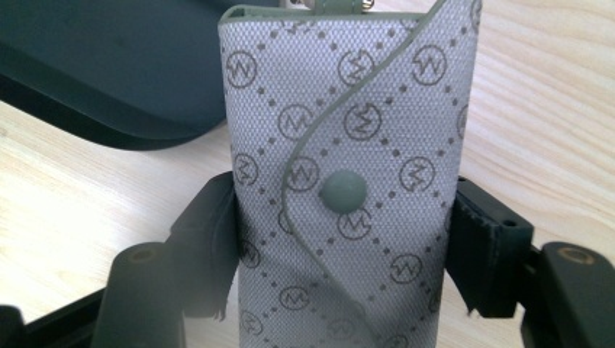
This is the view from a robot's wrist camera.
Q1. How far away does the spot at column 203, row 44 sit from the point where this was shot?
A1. 0.174 m

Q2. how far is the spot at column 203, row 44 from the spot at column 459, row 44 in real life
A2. 0.148 m

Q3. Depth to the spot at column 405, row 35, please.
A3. 0.063 m

